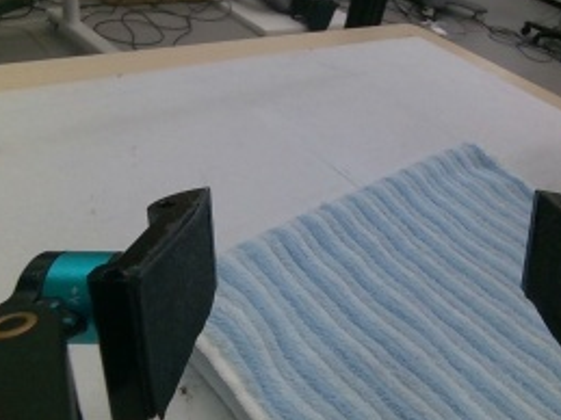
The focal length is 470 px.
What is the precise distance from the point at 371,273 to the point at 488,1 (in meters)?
4.255

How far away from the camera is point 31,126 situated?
29.9cm

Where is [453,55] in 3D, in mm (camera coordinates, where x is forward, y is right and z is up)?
(566, 218, 194)

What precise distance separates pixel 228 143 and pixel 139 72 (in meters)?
0.112

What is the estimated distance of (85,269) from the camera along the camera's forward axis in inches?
3.10

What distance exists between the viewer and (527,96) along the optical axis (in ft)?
1.652

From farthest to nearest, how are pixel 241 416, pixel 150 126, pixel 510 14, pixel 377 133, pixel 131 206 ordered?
pixel 510 14, pixel 377 133, pixel 150 126, pixel 131 206, pixel 241 416

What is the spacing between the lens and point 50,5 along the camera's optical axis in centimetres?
198.6

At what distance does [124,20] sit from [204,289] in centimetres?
221.7

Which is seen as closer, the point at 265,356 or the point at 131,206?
the point at 265,356

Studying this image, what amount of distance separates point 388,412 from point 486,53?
2951 millimetres

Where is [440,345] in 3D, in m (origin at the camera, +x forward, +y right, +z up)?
(0.217, 0.076, -0.064)

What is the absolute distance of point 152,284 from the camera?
0.240 feet

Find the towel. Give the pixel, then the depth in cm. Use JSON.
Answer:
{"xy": [408, 317], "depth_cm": 22.9}

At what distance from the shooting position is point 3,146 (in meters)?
0.280

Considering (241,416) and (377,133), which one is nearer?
(241,416)

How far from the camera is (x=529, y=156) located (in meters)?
0.388

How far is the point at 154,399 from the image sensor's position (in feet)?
0.242
